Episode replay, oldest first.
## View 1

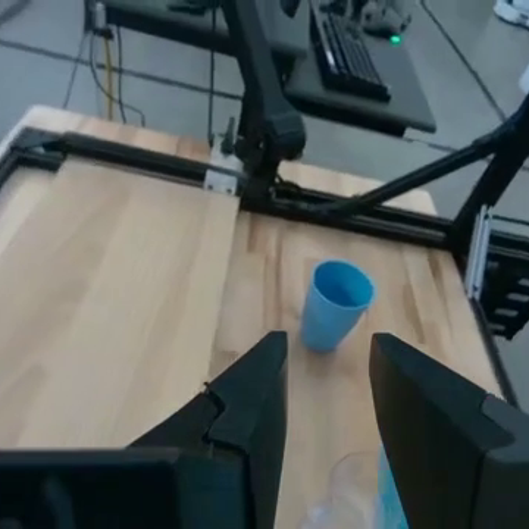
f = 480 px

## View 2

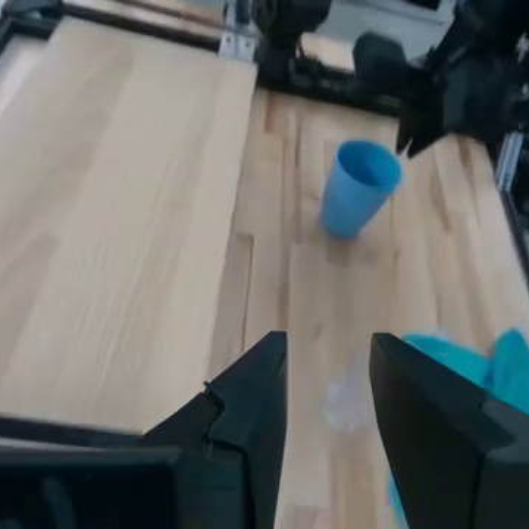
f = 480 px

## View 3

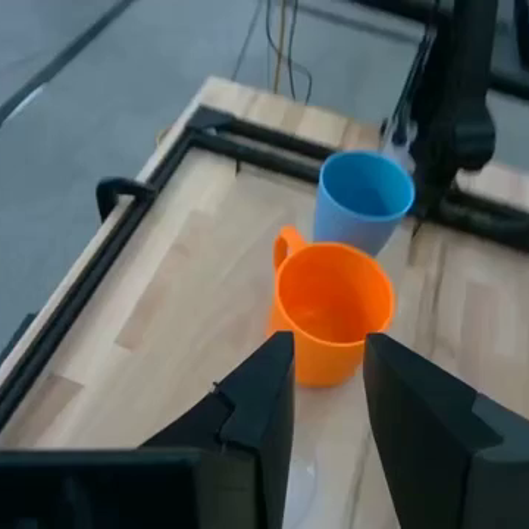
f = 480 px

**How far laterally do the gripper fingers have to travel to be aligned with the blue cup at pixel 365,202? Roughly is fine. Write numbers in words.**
Right: two inches

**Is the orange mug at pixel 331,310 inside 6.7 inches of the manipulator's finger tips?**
No

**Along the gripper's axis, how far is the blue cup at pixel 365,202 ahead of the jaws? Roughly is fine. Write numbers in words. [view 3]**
Thirteen inches

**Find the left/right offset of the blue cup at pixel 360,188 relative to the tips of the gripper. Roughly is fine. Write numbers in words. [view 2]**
Right: three inches

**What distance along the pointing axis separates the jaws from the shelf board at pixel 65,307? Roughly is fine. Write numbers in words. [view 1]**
Ten inches

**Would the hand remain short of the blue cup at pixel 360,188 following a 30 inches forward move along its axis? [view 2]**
No

